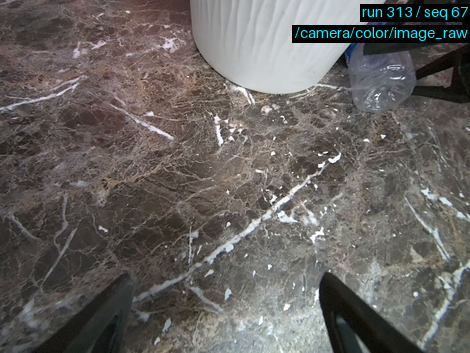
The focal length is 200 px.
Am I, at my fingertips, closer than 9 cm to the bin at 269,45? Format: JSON {"estimate": false}
